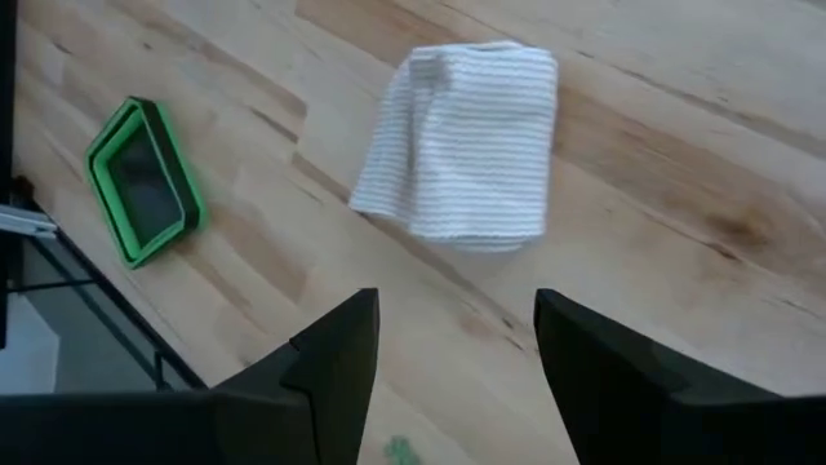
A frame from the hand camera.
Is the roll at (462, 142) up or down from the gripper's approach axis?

up

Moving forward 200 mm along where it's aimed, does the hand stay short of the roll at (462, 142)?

nope

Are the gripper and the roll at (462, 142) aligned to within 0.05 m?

yep

